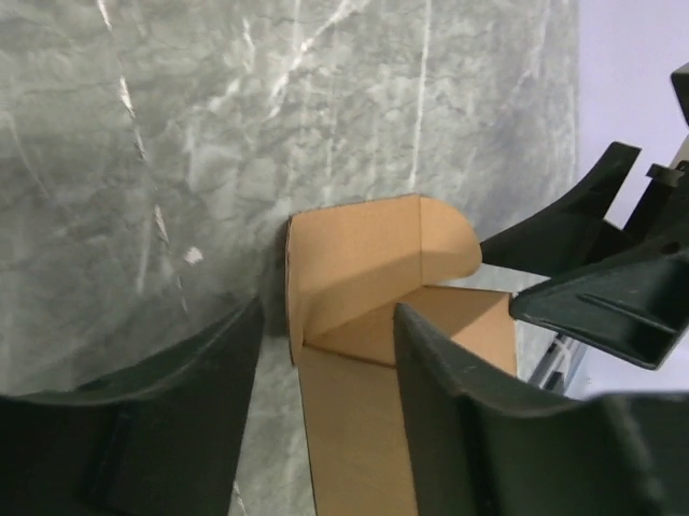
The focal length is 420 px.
Q1. How far sideways must you move the gripper to be aligned with the box at (362, 258)?
A1. right by 0.6 inches

Q2. if the hand moves 5 inches straight ahead, does it still fall short of the box at (362, 258)
A. Yes
B. No
A2. B.

